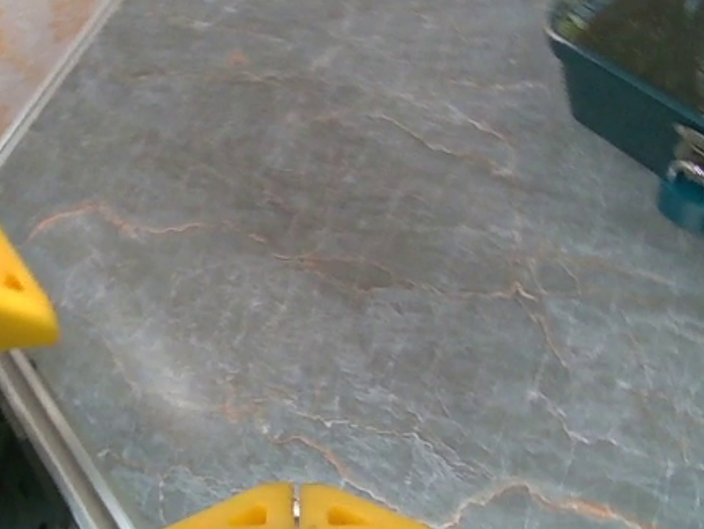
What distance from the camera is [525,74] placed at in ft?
1.201

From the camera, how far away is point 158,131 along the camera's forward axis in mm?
479

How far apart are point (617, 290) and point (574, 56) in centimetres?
11.0

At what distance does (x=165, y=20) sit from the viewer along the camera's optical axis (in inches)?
20.44

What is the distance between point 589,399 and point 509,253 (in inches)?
3.24

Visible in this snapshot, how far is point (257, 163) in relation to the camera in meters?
0.427

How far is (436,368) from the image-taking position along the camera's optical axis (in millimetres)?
332

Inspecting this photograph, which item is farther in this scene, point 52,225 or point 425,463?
point 52,225

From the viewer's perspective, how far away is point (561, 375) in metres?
0.307

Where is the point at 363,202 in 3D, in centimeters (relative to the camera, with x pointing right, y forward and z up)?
(0.6, 38.3, 3.7)

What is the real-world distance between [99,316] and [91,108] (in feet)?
0.631

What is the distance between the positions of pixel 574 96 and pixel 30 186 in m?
0.436

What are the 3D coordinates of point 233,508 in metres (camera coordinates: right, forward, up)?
(-0.015, 0.080, -0.031)

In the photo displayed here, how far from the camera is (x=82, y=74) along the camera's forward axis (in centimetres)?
54.4

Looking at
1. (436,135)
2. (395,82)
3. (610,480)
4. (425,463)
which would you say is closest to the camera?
(610,480)

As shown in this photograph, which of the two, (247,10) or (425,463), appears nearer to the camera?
(425,463)

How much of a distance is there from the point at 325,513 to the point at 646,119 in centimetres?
25.1

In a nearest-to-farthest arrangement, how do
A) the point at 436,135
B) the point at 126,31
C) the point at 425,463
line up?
the point at 425,463
the point at 436,135
the point at 126,31

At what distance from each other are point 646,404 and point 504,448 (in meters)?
0.065

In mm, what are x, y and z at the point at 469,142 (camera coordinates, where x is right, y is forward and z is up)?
(65, 367, 69)

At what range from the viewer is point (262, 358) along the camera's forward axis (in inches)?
14.81

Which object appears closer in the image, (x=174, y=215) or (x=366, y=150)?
(x=366, y=150)

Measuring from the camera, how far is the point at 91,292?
453 millimetres
